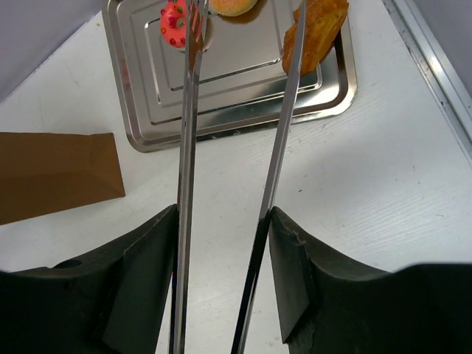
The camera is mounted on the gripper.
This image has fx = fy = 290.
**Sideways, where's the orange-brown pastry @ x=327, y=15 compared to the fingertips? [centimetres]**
Roughly 10.8cm to the right.

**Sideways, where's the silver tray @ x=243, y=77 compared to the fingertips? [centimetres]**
Roughly 1.5cm to the right.

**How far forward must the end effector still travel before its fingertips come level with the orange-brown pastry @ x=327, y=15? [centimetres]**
I'd say 27.3cm.

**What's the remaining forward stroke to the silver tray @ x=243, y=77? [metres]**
Around 0.287m to go.

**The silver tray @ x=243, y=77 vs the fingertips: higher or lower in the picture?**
The silver tray @ x=243, y=77 is higher in the picture.

